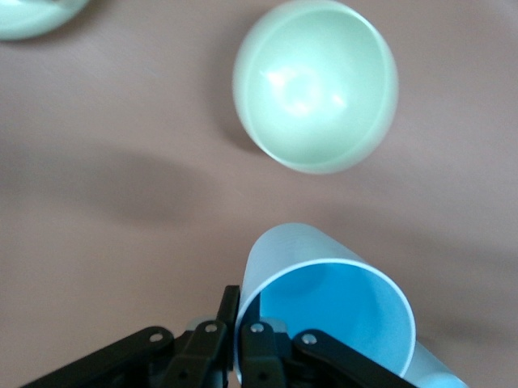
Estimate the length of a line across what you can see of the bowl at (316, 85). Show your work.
True size ≈ 15.5 cm
Edge pixels: (248, 32), (382, 139)
Size in pixels = √((382 − 248)² + (139 − 32)²) = 171 px
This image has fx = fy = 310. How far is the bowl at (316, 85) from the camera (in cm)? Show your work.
Depth = focal length × true size ÷ size in pixels = 310 × 15.5 ÷ 171 = 28.1 cm
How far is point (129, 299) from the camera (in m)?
0.348
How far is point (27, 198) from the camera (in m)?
0.302
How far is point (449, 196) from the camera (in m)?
0.371
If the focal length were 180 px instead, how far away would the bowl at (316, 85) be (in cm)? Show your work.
Depth = focal length × true size ÷ size in pixels = 180 × 15.5 ÷ 171 = 16.3 cm
